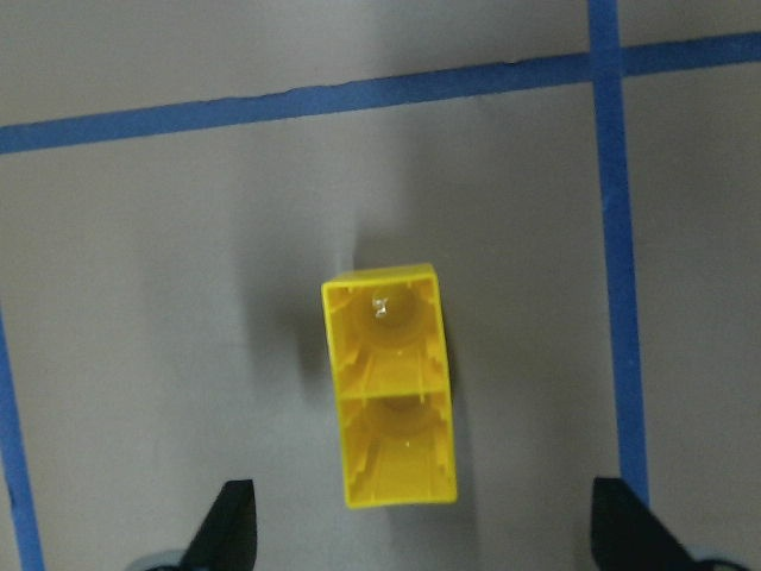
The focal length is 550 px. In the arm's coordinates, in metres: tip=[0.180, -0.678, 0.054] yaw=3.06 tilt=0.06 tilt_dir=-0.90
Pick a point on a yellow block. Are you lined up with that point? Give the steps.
Yellow block: pixel (384, 434)
Going straight down, the gripper lands at: (426, 485)
Gap right in the picture ≈ -0.013 m
Gap up in the picture ≈ 0.008 m
Picture right, in the arm's axes = (cos(yaw), sin(yaw)) = (cos(3.06), sin(3.06)) = (-0.997, 0.082)
Picture up, in the arm's axes = (-sin(yaw), cos(yaw)) = (-0.082, -0.997)
Move = gap right × picture right + gap up × picture up = -0.013 × (-0.997, 0.082) + 0.008 × (-0.082, -0.997) = (0.012, -0.009) m
New position = tip + move = (0.180, -0.678) + (0.012, -0.009) = (0.192, -0.687) m
Distance to move = √(0.012² + (-0.009)²) = 0.015 m
Lined up (within 0.02 m)? 0.015 < 0.02, so yes
